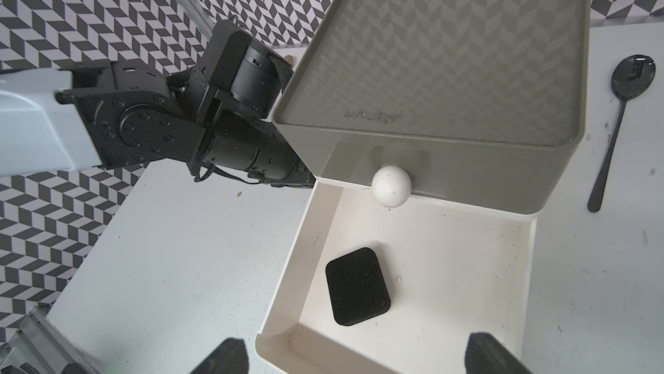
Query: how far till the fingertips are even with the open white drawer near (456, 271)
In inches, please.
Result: About 5.3 inches, forward only.
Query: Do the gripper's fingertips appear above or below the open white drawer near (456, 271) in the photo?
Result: The gripper's fingertips appear below the open white drawer near (456, 271) in the photo.
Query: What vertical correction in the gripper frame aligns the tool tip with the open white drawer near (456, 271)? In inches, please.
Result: You'd move 3.5 inches down.
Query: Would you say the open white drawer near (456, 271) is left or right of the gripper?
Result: For the open white drawer near (456, 271), it's right.
